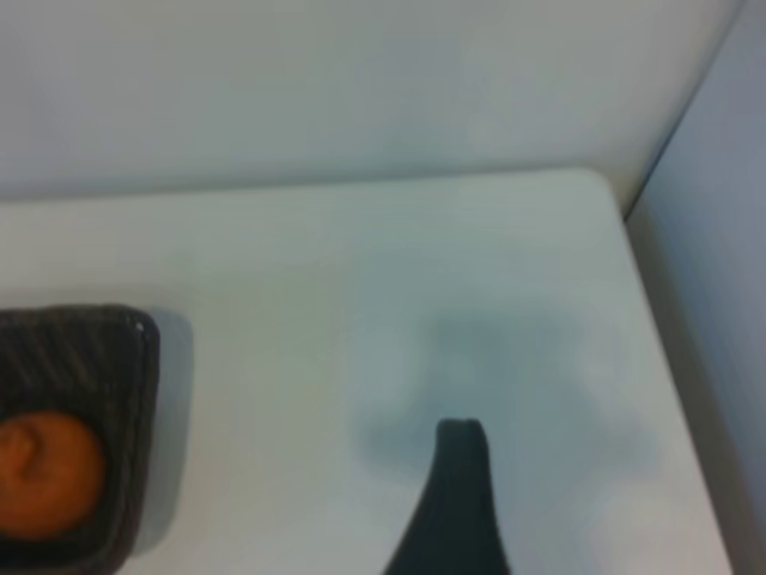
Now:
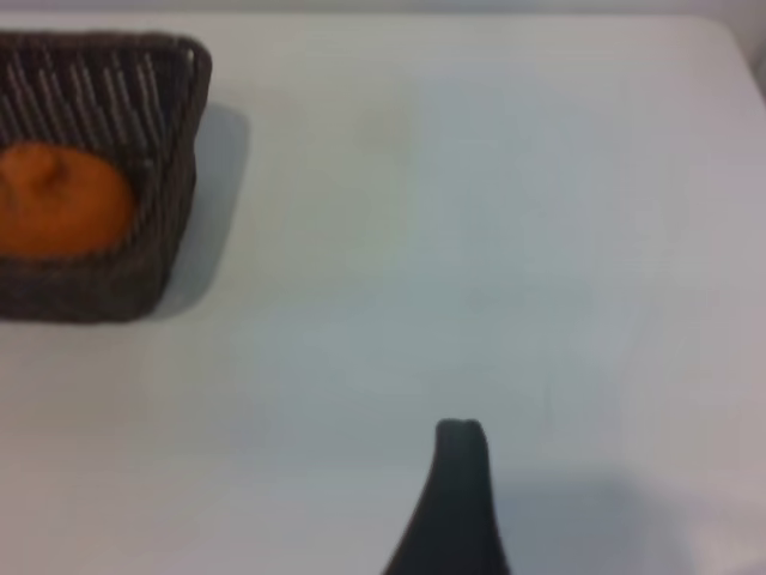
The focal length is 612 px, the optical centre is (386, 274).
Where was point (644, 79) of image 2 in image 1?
[553, 240]
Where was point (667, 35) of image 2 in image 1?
[572, 183]
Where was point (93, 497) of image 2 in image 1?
out of view
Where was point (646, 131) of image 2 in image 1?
[556, 303]
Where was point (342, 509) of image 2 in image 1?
out of view
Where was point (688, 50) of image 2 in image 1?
[590, 202]
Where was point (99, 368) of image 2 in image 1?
out of view
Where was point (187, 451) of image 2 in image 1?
out of view
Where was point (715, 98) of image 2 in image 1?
[612, 260]
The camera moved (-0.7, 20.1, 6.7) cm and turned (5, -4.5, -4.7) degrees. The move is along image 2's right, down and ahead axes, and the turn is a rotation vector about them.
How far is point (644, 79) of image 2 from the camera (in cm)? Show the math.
Match in image 1: (553, 240)
Lens distortion: small
Corrected for the turn = (553, 240) rotated by (-5, 4.5, 4.7) degrees = (606, 309)
Shift in y = 309 - 79 = 230 px
Pixels from centre = 309 - 274 = 35 px
Depth = (focal length * move down - pixels from centre * move ahead) / shift = (612 * 20.1 - 35 * 6.7) / 230 = (12301.2 - 234.5) / 230 = 12066.7 / 230 = 52.5 cm
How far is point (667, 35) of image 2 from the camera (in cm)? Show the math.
Match in image 1: (572, 183)
Lens distortion: small
Corrected for the turn = (572, 183) rotated by (-5, 4.5, 4.7) degrees = (629, 253)
Shift in y = 253 - 35 = 218 px
Pixels from centre = 253 - 274 = -21 px
Depth = (focal length * move down - pixels from centre * move ahead) / shift = (612 * 20.1 - (-21) * 6.7) / 218 = (12301.2 - (-140.7)) / 218 = 12441.9 / 218 = 57.1 cm
